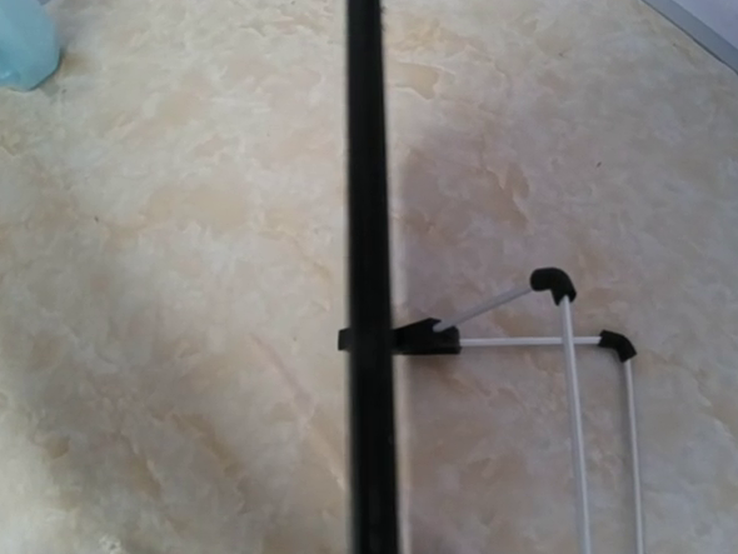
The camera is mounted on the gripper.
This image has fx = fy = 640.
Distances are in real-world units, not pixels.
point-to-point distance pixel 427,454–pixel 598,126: 26 cm.
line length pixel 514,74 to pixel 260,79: 20 cm.
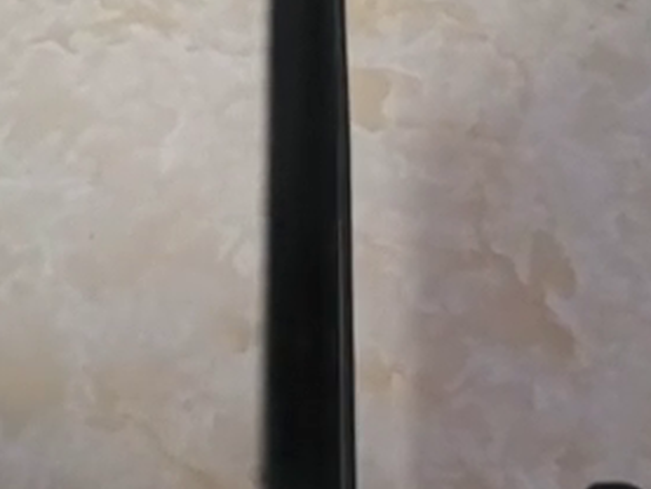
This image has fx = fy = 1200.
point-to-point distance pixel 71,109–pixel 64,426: 15 cm.
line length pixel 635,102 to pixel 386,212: 10 cm.
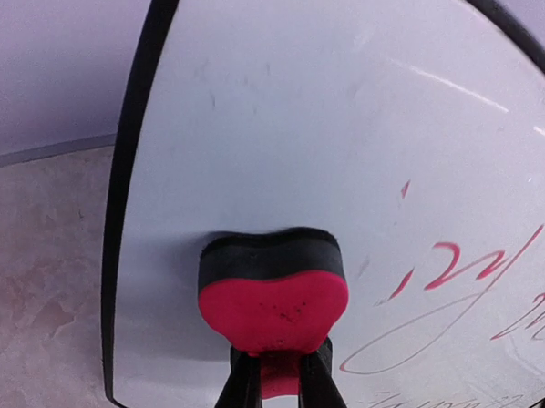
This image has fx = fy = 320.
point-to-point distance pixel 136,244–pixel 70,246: 25 cm.
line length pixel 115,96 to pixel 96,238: 18 cm.
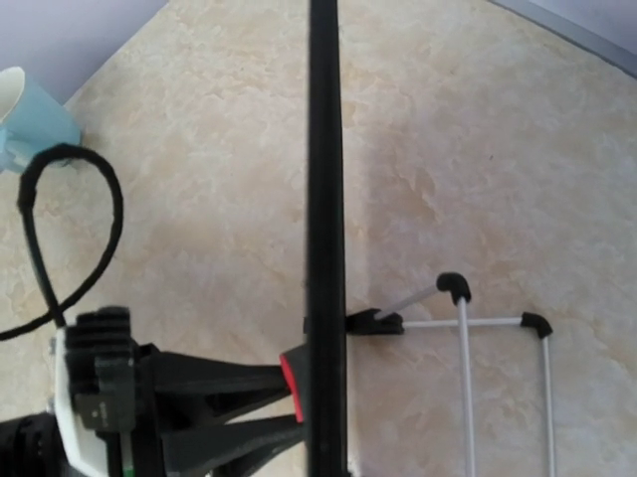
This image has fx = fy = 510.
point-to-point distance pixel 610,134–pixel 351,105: 23 cm.
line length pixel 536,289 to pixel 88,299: 42 cm.
